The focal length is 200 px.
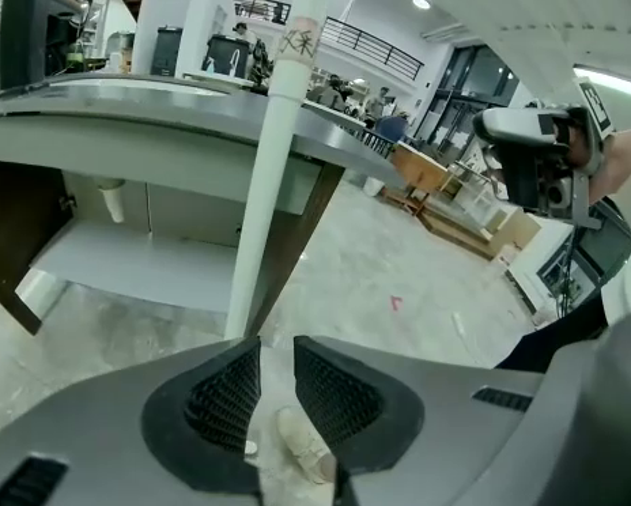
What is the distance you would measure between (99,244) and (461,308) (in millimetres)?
2312

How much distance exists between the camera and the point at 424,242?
225.6 cm

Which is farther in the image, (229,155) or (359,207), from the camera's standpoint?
(359,207)

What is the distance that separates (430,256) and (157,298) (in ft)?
7.373

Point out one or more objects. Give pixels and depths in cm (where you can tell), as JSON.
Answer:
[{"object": "broom", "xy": [280, 136], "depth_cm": 10.8}, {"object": "shoe", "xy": [301, 442]}, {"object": "counter", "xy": [112, 110], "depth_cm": 7.9}]

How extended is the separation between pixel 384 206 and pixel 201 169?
2.655 m

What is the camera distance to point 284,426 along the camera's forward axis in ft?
1.816

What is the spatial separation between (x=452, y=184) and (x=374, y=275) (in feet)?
13.242

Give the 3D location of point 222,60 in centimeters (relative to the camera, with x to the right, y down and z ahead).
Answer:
(-96.3, -221.0, 161.6)

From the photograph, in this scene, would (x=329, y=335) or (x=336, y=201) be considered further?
(x=336, y=201)

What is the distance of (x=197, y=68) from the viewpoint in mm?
1546

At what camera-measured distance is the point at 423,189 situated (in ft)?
8.272

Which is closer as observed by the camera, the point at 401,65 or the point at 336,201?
the point at 336,201

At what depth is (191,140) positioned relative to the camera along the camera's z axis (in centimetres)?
11.9

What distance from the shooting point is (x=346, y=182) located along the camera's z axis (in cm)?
265.4

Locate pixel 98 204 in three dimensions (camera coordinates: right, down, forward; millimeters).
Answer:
(-777, -168, 482)

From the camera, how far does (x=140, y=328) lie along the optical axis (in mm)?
554

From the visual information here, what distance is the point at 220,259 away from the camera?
27.47 inches
